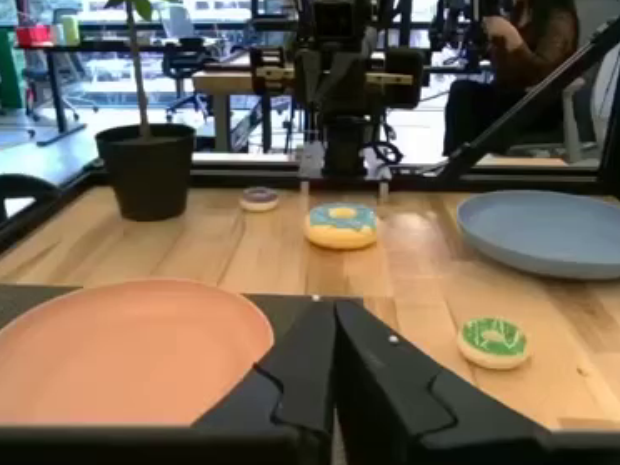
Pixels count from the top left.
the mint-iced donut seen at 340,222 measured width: 7.3 centimetres
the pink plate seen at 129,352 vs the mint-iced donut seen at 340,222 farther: the mint-iced donut
